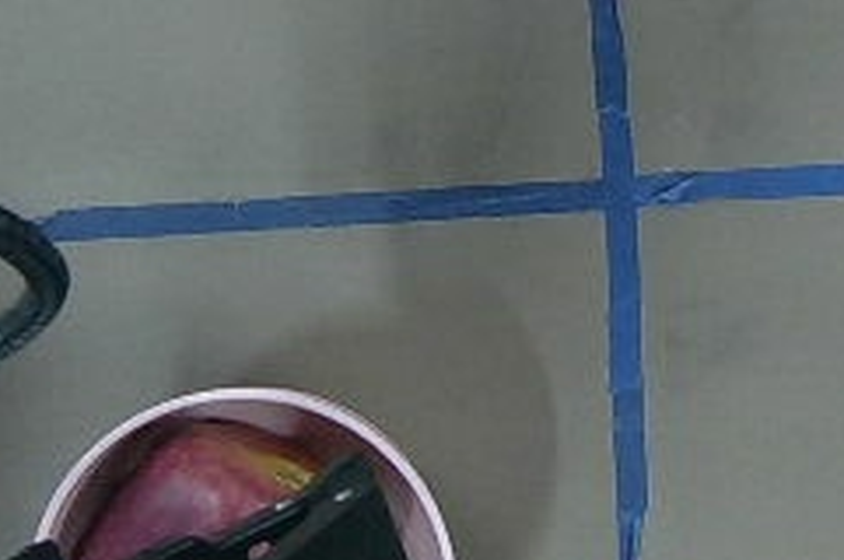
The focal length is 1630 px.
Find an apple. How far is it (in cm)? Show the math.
Location: (208, 474)
Endpoints: (78, 539), (278, 439)
Size in pixels = sqrt((278 - 78)^2 + (539 - 439)^2) = 224 px
Physical size: about 6.3 cm
Distance = focal length * physical size / size in pixels = 1630 * 6.3 / 224 = 45.8 cm
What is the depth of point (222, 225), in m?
0.503
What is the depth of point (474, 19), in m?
0.503
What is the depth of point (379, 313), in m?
0.506
